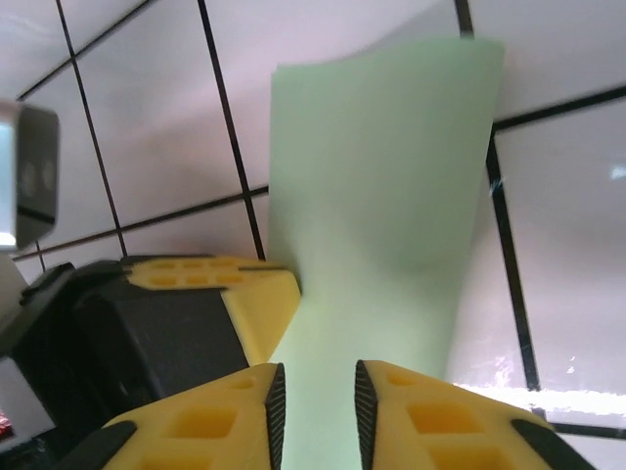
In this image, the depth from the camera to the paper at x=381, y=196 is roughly 14 cm.
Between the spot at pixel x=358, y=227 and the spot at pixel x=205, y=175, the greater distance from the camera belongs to the spot at pixel x=205, y=175.
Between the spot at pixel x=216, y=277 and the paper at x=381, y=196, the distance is 7 cm.
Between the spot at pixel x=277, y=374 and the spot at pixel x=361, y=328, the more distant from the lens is the spot at pixel x=361, y=328.
